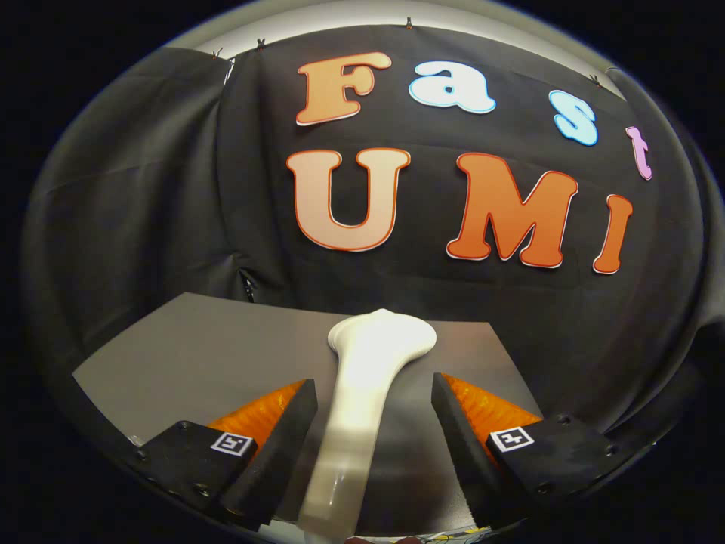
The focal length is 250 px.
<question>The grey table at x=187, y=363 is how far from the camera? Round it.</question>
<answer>Around 21 centimeters.</answer>
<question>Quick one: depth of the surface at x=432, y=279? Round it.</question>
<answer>Around 66 centimeters.</answer>
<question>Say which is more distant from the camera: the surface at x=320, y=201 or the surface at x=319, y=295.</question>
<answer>The surface at x=319, y=295.</answer>
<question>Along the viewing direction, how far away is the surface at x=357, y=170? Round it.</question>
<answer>Around 61 centimeters.</answer>
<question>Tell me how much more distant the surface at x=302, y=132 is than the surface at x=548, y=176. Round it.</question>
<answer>Around 13 centimeters.</answer>
